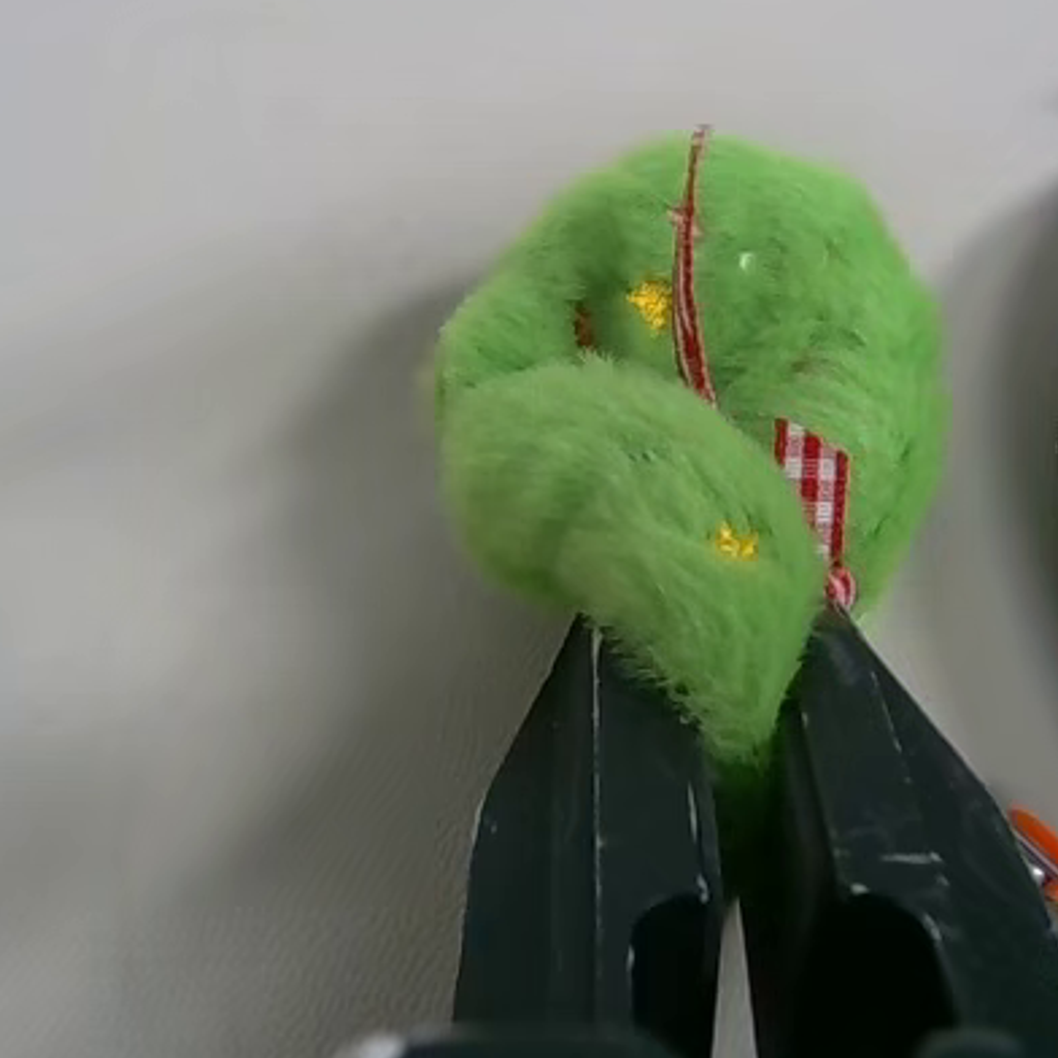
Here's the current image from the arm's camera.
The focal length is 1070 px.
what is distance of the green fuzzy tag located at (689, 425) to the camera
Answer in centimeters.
8.3 cm.
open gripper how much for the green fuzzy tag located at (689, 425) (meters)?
0.050 m.
